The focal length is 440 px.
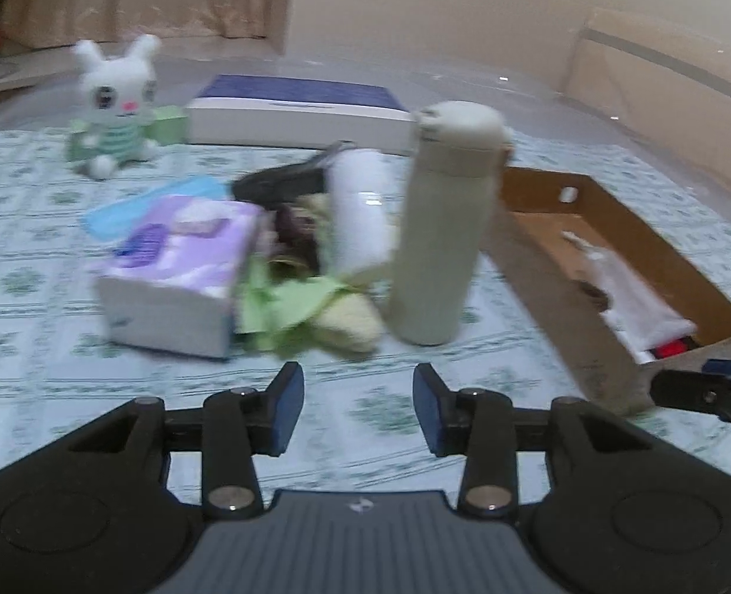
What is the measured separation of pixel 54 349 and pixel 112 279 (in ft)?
0.29

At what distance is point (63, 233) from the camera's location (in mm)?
387

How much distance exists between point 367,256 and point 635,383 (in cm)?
22.6

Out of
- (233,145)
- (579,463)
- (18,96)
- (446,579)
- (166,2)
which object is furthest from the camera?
(166,2)

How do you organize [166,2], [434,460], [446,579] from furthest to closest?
[166,2] > [434,460] > [446,579]

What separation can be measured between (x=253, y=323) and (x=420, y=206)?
0.466ft

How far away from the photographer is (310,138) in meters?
0.64

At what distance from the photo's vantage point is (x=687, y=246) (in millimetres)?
618

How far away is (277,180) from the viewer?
0.39 meters

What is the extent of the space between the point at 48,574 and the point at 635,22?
200.5 cm

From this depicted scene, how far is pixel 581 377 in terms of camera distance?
0.33 m

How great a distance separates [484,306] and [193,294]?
26.1 cm

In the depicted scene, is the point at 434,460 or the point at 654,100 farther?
the point at 654,100

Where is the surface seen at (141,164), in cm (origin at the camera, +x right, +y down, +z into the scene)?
(-31.4, -18.0, 53.6)

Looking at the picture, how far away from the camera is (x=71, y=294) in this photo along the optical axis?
32.1 centimetres

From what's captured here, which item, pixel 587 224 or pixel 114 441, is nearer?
pixel 114 441

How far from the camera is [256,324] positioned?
30.4cm

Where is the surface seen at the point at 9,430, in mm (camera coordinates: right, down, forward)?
(-237, 95, 212)

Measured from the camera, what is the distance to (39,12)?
1319 mm

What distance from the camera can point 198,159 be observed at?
1.873 ft

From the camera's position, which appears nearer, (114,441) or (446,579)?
(446,579)

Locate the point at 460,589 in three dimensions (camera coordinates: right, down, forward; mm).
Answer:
(11, 35, 43)

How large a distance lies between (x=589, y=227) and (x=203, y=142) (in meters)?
0.59
